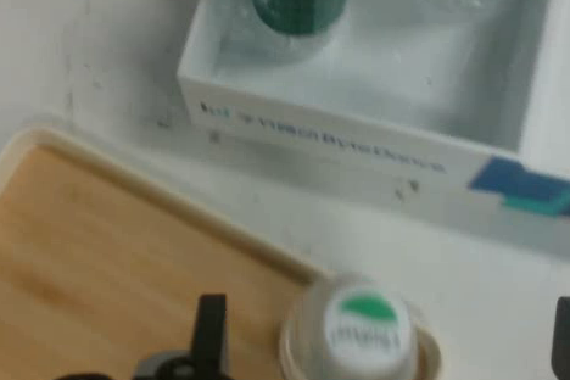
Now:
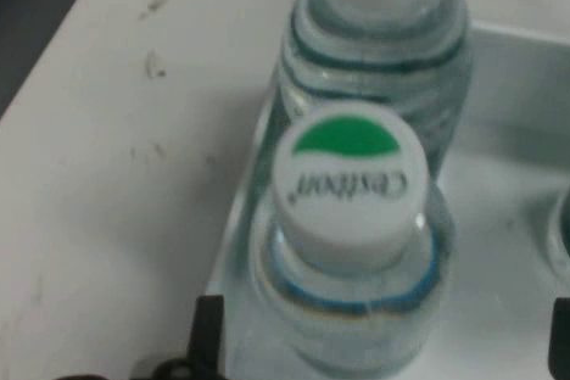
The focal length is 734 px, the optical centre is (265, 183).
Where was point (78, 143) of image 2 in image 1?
out of view
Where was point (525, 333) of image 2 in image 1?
[403, 28]
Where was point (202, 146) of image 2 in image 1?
out of view
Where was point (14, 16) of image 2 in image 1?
out of view
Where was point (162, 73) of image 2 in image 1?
out of view
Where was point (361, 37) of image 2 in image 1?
out of view
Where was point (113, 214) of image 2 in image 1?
out of view
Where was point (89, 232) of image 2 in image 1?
out of view
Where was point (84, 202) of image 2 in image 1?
out of view
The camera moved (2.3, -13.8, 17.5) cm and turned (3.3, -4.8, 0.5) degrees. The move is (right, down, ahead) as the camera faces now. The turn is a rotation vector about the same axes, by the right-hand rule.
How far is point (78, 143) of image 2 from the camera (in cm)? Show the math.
Match in image 1: out of view, so can't triangulate
Depth ≈ 36.0 cm
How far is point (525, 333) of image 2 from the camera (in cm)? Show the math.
Match in image 1: (403, 28)
Lens distortion: small
With the camera's turn undone = (403, 28) rotated by (-3.3, 4.8, -0.5) degrees = (465, 68)
Parallax in y = 68 - 333 = -265 px
Pixels from centre = 68 - 183 = -115 px
Depth = (focal length * move down - pixels from centre * move ahead) / parallax = (734 * (-13.8) - (-115) * 17.5) / (-265) = (-10129.2 - (-2012.5)) / (-265) = -8116.7 / (-265) = 30.6 cm
